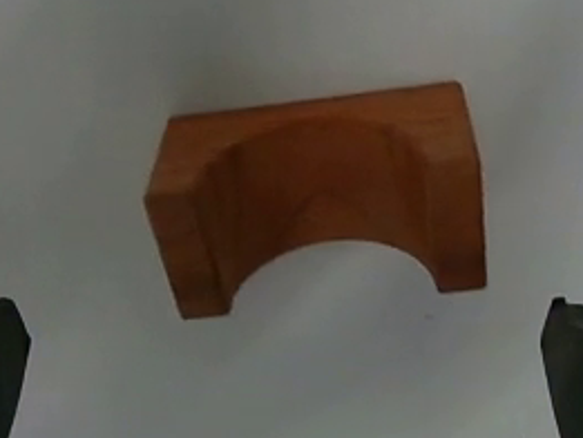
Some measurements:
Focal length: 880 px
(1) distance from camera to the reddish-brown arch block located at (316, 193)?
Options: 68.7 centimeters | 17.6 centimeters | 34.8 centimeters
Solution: 17.6 centimeters
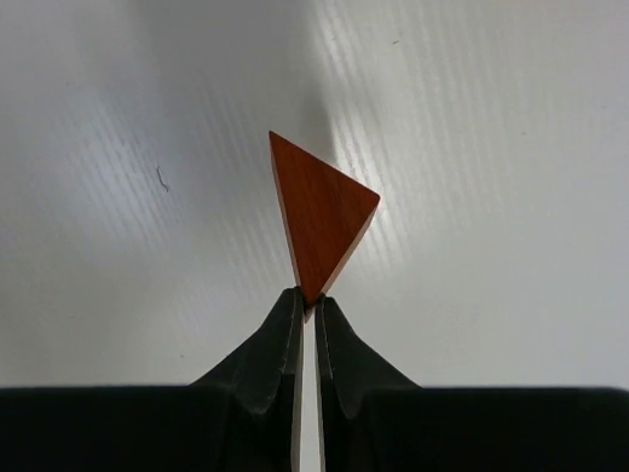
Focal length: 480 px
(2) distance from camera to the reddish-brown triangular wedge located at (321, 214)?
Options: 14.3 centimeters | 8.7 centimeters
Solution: 14.3 centimeters
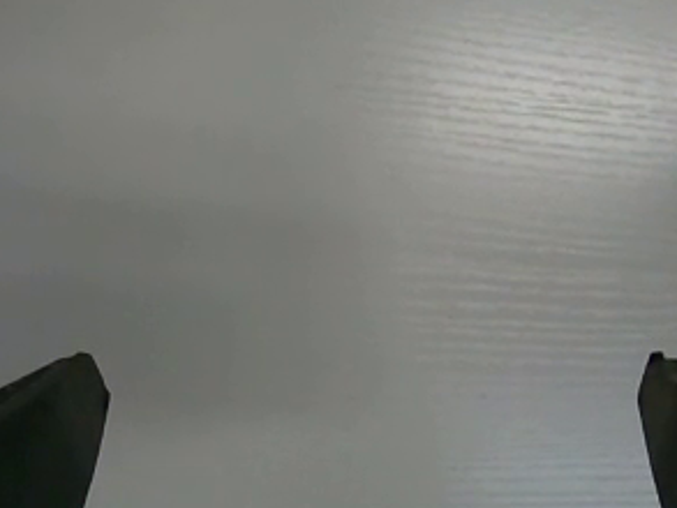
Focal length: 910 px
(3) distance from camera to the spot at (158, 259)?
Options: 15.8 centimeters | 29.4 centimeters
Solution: 29.4 centimeters
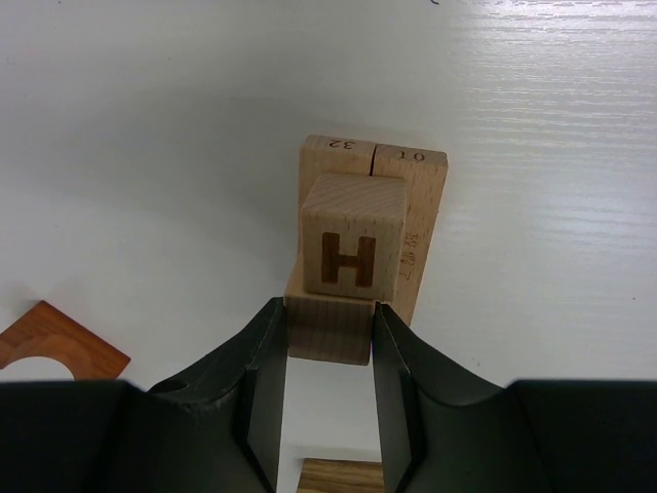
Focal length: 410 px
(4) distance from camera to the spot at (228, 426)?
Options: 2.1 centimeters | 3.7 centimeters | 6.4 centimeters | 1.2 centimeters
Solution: 6.4 centimeters
